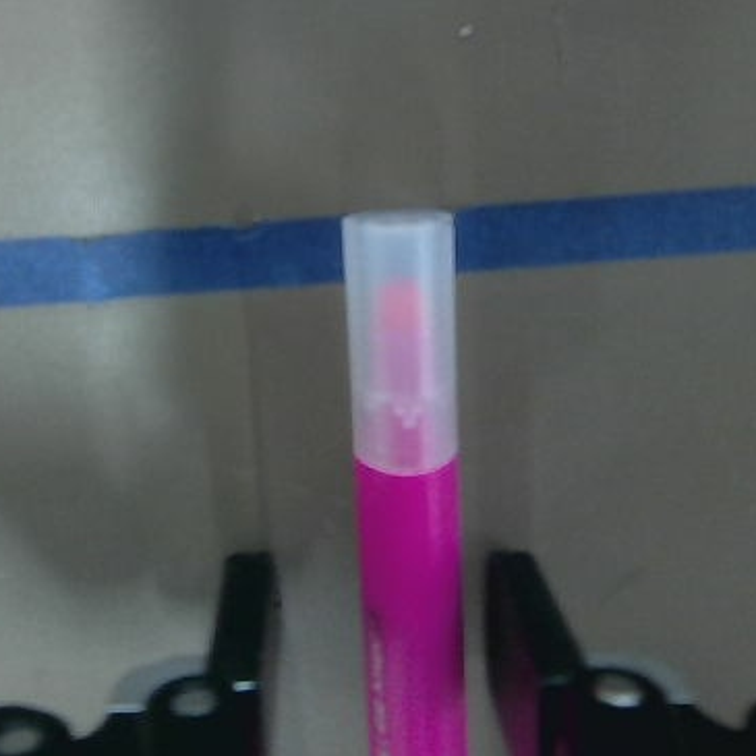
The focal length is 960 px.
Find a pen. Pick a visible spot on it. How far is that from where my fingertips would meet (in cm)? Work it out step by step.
Where the fingertips would meet: at (382, 611), depth ≈ 16.0 cm
Pen: at (396, 251), depth ≈ 13.6 cm
Ahead = object depth − fingertip depth = 13.6 − 16.0 = -2.4 cm
Right of the fingertips ≈ 0.0 cm
Down from the fingertips ≈ -6.0 cm
Distance = √(ahead² + right² + down²) = √((-2.4)² + 0.0² + (-6.0)²) = 6.5 cm
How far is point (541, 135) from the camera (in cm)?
14.2
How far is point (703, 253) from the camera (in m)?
0.147
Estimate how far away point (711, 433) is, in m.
0.152
